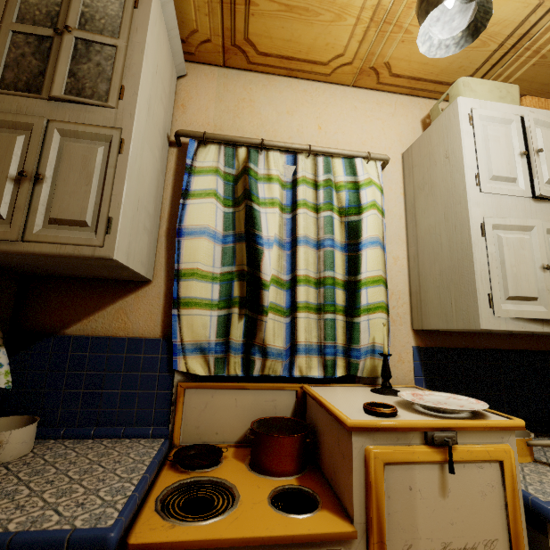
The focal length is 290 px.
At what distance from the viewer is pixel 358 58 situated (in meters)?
1.69

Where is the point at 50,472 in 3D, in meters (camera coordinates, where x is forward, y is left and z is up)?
(0.99, 0.78, -0.68)

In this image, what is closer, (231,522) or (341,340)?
(231,522)

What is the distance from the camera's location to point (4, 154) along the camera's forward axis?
1.00 metres

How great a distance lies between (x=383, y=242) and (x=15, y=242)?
1.65 m

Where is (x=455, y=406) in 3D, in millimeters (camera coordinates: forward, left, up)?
(1092, -689, -501)

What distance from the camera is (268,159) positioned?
162 centimetres

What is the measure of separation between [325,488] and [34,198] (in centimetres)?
146

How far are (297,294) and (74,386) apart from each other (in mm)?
1143

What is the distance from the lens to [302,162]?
1.65 metres

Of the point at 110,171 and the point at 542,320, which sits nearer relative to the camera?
the point at 110,171

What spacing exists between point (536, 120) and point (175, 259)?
6.27 feet

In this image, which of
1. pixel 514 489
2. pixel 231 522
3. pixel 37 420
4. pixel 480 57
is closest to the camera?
pixel 231 522

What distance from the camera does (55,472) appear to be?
98cm

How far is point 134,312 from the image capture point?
145 centimetres

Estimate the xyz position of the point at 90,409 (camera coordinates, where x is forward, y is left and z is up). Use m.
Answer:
(1.32, 0.85, -0.62)

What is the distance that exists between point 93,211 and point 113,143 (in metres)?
0.28

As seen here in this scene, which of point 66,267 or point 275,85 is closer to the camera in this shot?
point 66,267

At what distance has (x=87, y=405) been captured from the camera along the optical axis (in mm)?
1321

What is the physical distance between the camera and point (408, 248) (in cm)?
172

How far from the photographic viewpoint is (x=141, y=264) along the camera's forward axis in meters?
1.28

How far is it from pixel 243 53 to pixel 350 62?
647mm

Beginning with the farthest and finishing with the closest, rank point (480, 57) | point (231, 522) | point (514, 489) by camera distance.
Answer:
point (480, 57)
point (514, 489)
point (231, 522)
